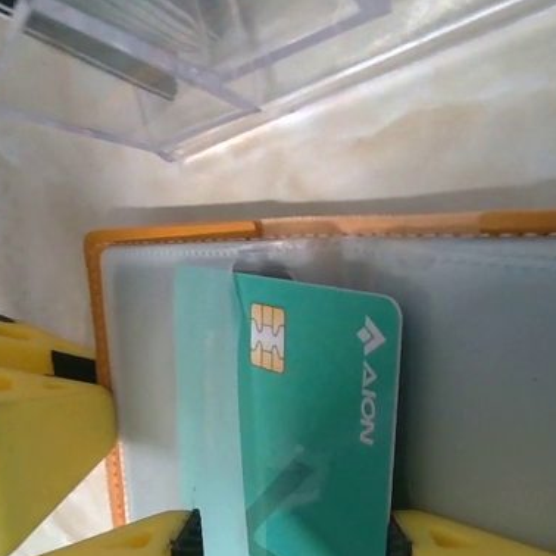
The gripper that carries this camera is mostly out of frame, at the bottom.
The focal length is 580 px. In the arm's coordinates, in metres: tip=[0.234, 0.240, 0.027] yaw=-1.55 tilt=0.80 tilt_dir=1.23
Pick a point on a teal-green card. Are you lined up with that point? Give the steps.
Teal-green card: at (284, 362)
Where the gripper would land if lowered vertically: (306, 532)
Gap right in the picture ~ -0.005 m
Gap up in the picture ~ 0.028 m
Picture right, in the arm's axes = (cos(yaw), sin(yaw)) = (cos(-1.55), sin(-1.55)) = (0.021, -1.000)
Picture up, in the arm's axes = (-sin(yaw), cos(yaw)) = (1.000, 0.021)
Move = gap right * picture right + gap up * picture up = -0.005 * (0.021, -1.000) + 0.028 * (1.000, 0.021) = (0.028, 0.006) m
Target = tip + move = (0.234, 0.240) + (0.028, 0.006) = (0.262, 0.246) m
Distance to move = sqrt(0.028**2 + 0.006**2) = 0.029 m
Lined up (within 0.02 m)? 0.029 >= 0.02, so no
